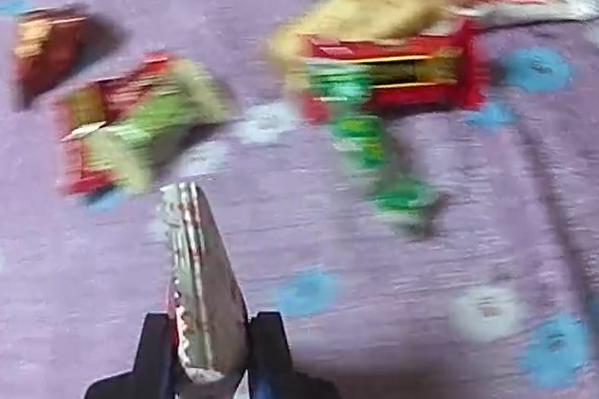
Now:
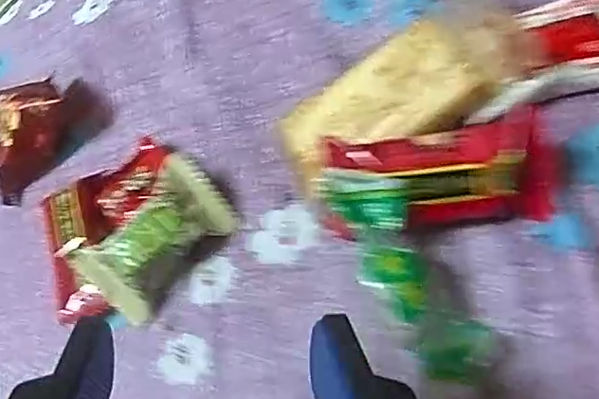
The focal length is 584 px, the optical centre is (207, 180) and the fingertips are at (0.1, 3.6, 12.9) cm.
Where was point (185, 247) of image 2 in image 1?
[183, 128]
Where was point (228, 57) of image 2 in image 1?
out of view
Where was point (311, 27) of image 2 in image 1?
out of view
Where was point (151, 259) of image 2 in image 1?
[155, 134]
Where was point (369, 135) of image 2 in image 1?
[340, 38]
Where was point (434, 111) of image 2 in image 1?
[392, 25]
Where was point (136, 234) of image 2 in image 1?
[142, 115]
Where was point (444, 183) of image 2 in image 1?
[399, 70]
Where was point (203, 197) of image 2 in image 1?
[200, 92]
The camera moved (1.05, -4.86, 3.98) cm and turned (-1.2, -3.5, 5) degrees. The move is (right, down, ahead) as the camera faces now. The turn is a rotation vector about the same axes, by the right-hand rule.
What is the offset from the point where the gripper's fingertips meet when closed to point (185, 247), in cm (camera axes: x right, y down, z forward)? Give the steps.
Same point in image 1: (183, 128)
Lens distortion: small
Without the rotation = (183, 128) rotated by (1.2, 3.5, -5) degrees = (214, 116)
Disparity in y = 116 − 247 = -131 px
Pixels from centre = 116 − 180 = -64 px
Depth = (focal length × move down − pixels from centre × move ahead) ÷ disparity = (584 × (-4.86) − (-64) × 3.98) ÷ (-131) = (-2838.24 − (-254.72)) ÷ (-131) = -2583.52 ÷ (-131) = 19.7 cm
Right of the camera = (x − centre x) × depth ÷ focal length = (185 − 207) × 19.7 ÷ 584 = -0.7 cm
Down from the camera = (y − centre y) × depth ÷ focal length = (247 − 180) × 19.7 ÷ 584 = 2.3 cm
From the fingertips = (right, down, depth) − fingertips = (-0.7, 2.3, 19.7) − (0.1, 3.6, 12.9) = (-0.8, -1.3, 6.8) cm
Between the fingers? no
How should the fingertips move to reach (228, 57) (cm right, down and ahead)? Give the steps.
Same point in image 1: out of view, so can't triangulate
Depth ≈ 24.1 cm
Right of the camera = (x − centre x) × depth ÷ focal length = (228 − 207) × 24.1 ÷ 584 = 0.9 cm
Down from the camera = (y − centre y) × depth ÷ focal length = (57 − 180) × 24.1 ÷ 584 = -5.1 cm
From the fingertips = (right, down, depth) − fingertips = (0.9, -5.1, 24.1) − (0.1, 3.6, 12.9) = (0.8, -8.7, 11.2) cm
Between the fingers? no
